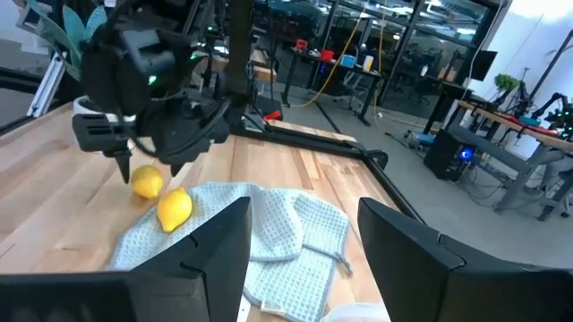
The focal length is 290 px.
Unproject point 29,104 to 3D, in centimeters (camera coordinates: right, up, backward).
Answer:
(-51.7, 11.4, -58.7)

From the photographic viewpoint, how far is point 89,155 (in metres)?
0.488

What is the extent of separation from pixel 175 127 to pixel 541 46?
495.1cm

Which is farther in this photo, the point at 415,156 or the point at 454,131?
the point at 415,156

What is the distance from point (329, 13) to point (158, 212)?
4.215m

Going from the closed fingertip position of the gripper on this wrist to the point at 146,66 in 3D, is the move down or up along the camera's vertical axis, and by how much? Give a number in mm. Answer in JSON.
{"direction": "up", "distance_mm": 103}

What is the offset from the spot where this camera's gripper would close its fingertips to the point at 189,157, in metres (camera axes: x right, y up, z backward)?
(-0.122, 0.022, -0.231)

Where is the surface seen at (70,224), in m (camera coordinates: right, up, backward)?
(-0.259, -0.078, -0.350)

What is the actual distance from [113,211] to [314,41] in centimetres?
415.7

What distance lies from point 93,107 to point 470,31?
491.3 centimetres

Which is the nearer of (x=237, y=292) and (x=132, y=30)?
(x=237, y=292)

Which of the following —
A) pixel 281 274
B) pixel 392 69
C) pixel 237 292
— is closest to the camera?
pixel 237 292

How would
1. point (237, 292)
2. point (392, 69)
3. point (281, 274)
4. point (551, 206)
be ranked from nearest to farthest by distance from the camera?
point (237, 292)
point (281, 274)
point (551, 206)
point (392, 69)

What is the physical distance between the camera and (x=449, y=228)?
96.89 inches

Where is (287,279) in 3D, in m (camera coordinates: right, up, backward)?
(0.004, -0.148, -0.364)

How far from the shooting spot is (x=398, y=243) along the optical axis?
0.256 feet

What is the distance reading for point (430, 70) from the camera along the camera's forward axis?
427.8 centimetres

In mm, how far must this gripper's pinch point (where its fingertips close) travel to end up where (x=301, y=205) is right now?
360

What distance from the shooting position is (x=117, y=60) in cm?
25.1

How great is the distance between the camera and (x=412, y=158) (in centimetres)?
377.9

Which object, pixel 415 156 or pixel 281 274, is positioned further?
pixel 415 156

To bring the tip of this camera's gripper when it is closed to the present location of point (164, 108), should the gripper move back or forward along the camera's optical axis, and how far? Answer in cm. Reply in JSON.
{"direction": "forward", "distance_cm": 20.3}

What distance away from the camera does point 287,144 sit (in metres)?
0.763

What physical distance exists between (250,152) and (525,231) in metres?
3.329

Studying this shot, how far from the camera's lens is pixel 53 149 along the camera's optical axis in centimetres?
47.3

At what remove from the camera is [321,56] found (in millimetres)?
4026

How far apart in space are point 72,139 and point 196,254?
0.575 metres
